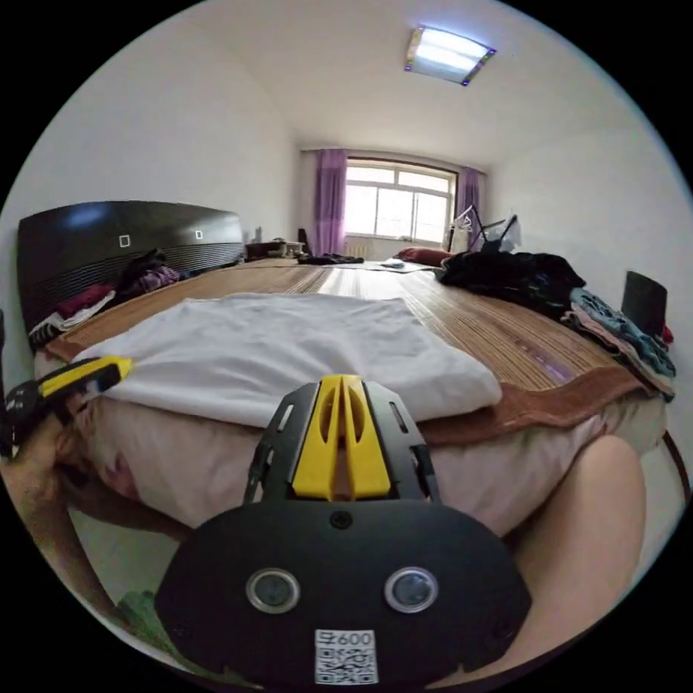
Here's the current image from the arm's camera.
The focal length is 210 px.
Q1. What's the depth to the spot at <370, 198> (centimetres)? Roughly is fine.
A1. 478 cm.

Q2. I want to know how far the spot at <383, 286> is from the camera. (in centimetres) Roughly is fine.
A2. 85 cm.

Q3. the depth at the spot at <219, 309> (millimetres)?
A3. 510 mm.

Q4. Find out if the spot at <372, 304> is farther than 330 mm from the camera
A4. Yep.

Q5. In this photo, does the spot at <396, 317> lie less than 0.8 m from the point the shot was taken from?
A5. Yep.

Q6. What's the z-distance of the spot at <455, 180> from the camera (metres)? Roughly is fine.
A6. 4.18 m.

